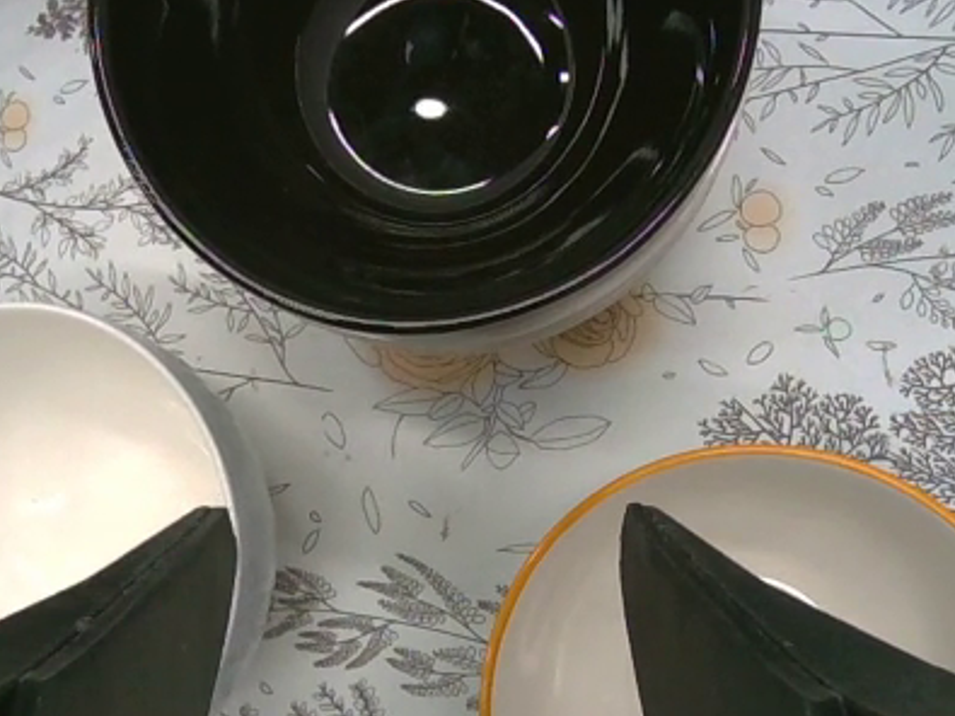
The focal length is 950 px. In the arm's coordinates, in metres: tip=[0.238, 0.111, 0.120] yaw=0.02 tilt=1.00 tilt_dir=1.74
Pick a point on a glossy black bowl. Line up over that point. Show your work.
Glossy black bowl: pixel (424, 59)
Spot straight below the gripper: (524, 523)
Offset right in the picture ≈ -0.010 m
Offset up in the picture ≈ 0.097 m
Picture right, in the arm's axes = (cos(yaw), sin(yaw)) = (cos(0.02), sin(0.02)) = (1.000, 0.020)
Picture up, in the arm's axes = (-sin(yaw), cos(yaw)) = (-0.020, 1.000)
Move = offset right * picture right + offset up * picture up = -0.010 * (1.000, 0.020) + 0.097 * (-0.020, 1.000) = (-0.012, 0.097) m
Target = tip + move = (0.238, 0.111) + (-0.012, 0.097) = (0.226, 0.208) m
Distance to move = sqrt((-0.012)^2 + 0.097^2) = 0.098 m
Lined up already (within 0.02 m)? 0.098 >= 0.02, so no
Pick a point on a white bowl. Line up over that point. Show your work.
White bowl: pixel (22, 443)
Spot straight below the gripper: (524, 523)
Offset right in the picture ≈ -0.135 m
Offset up in the picture ≈ 0.022 m
Picture right, in the arm's axes = (cos(yaw), sin(yaw)) = (cos(0.02), sin(0.02)) = (1.000, 0.020)
Picture up, in the arm's axes = (-sin(yaw), cos(yaw)) = (-0.020, 1.000)
Move = offset right * picture right + offset up * picture up = -0.135 * (1.000, 0.020) + 0.022 * (-0.020, 1.000) = (-0.135, 0.019) m
Target = tip + move = (0.238, 0.111) + (-0.135, 0.019) = (0.103, 0.130) m
Distance to move = sqrt((-0.135)^2 + 0.019^2) = 0.136 m
Lined up already (within 0.02 m)? 0.136 >= 0.02, so no
